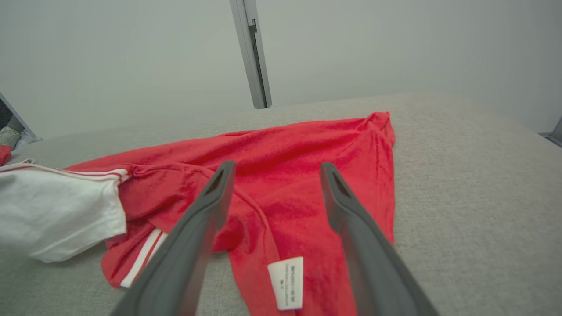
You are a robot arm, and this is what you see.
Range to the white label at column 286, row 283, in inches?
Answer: 4.9
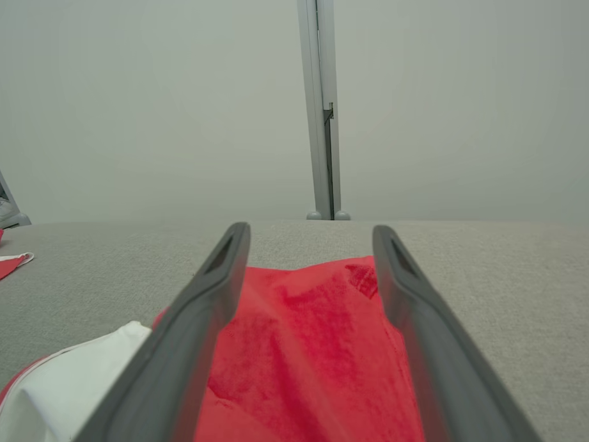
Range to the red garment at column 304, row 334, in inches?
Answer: 9.7
